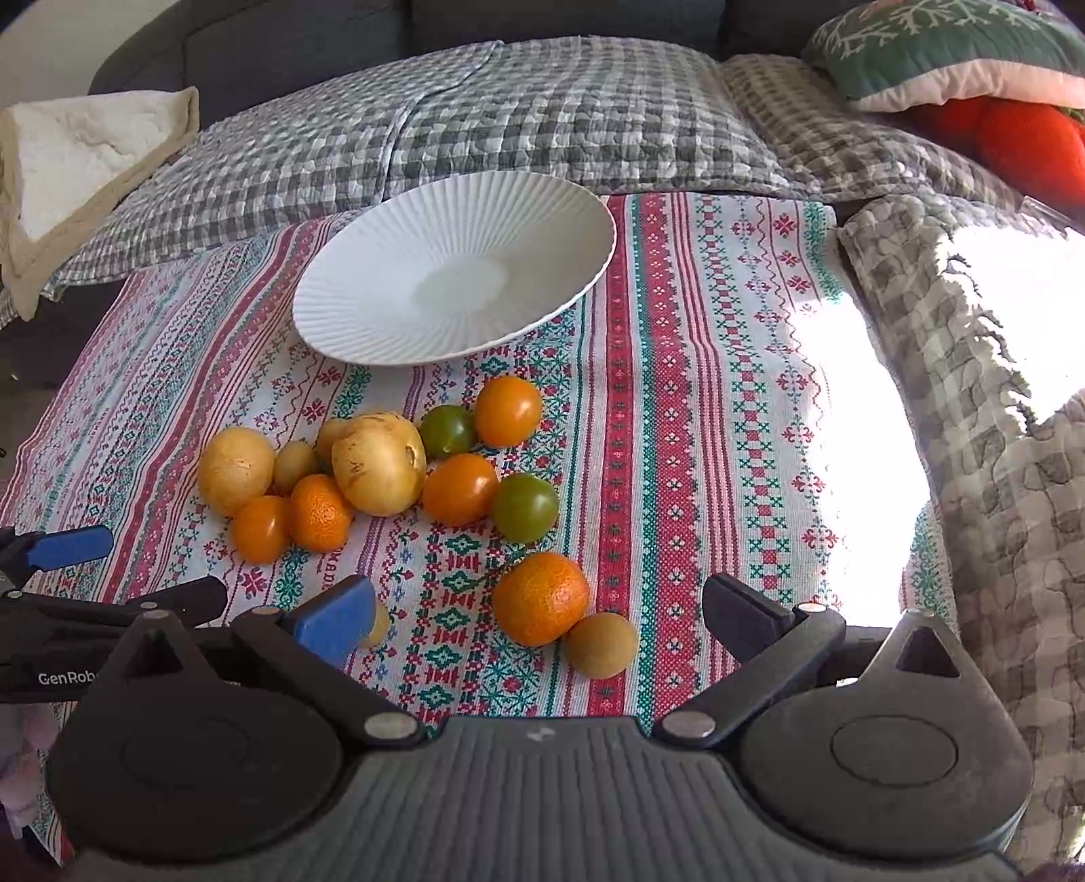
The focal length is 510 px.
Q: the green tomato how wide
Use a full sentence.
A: The green tomato measures 2.9 cm across.
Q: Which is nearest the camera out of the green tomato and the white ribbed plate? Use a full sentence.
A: Between the green tomato and the white ribbed plate, the one more in the foreground is the green tomato.
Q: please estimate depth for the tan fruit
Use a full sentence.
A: The z-distance from the camera to the tan fruit is 17.6 cm.
